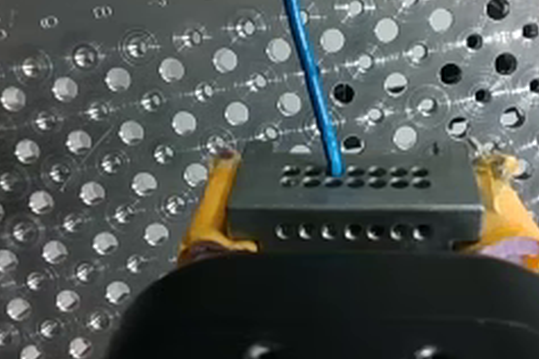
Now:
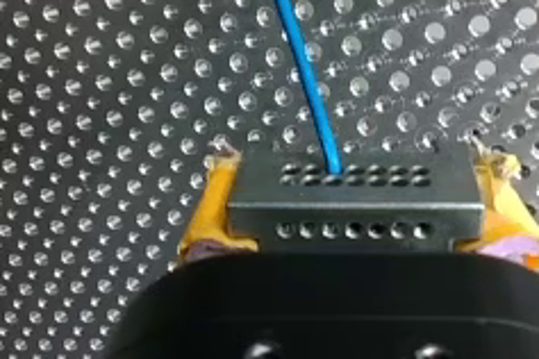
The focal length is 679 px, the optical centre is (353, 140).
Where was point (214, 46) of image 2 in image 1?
out of view
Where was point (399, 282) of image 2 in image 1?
on the gripper
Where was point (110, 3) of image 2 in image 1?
out of view
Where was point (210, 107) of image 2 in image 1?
out of view
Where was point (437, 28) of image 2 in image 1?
out of view
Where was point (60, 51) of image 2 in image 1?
out of view
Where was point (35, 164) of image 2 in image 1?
out of view
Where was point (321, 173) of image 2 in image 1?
on the gripper
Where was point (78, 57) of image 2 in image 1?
out of view
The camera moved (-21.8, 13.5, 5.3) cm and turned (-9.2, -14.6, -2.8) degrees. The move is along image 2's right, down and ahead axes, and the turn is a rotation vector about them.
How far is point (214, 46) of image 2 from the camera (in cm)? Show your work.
In image 1: out of view, so can't triangulate
Estimated depth ≈ 34.4 cm
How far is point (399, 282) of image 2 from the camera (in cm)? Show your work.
In image 1: it moves with the camera, so can't triangulate
Estimated depth ≈ 8.3 cm
